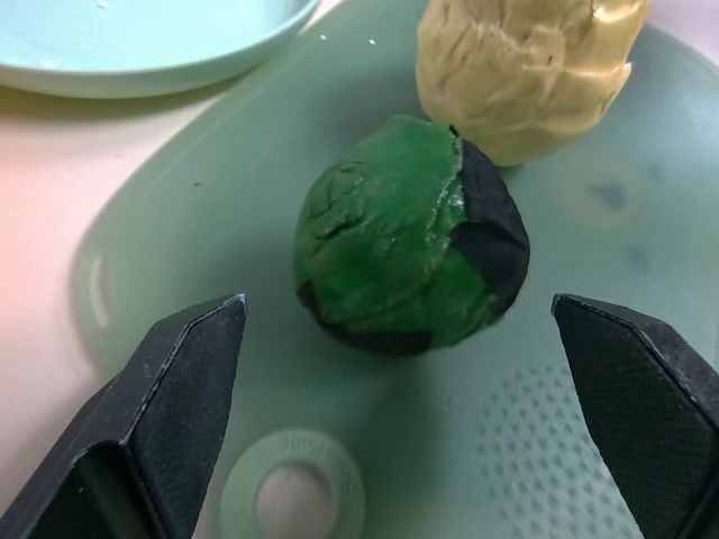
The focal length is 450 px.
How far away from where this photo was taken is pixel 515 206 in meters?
0.100

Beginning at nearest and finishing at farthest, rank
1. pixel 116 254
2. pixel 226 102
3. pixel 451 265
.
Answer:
pixel 451 265 → pixel 116 254 → pixel 226 102

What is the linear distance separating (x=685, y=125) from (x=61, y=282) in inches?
10.19

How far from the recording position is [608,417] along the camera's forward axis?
0.263ft

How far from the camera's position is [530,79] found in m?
0.124

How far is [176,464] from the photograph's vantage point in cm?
6.6

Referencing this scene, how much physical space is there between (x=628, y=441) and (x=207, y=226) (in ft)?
0.397

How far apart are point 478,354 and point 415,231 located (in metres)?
0.059

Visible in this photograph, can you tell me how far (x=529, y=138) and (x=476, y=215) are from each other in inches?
2.70

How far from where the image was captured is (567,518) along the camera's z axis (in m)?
0.110

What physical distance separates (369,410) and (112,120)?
5.39 inches

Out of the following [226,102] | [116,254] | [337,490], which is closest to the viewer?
[337,490]

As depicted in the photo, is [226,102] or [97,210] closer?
[97,210]

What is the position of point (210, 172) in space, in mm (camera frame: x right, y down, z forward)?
(-50, -34, 151)

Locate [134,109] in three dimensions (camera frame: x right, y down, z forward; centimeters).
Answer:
(-8.4, -6.1, 16.4)

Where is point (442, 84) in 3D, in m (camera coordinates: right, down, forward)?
(0.026, -0.059, 0.140)

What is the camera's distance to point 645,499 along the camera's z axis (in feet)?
0.232

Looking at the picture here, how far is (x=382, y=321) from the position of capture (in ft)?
0.299

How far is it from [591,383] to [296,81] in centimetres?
15.6

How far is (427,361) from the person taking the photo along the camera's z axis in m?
0.125

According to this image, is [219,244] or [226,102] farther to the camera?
[226,102]

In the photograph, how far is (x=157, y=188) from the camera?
0.474 feet

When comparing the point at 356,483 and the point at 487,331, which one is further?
the point at 487,331
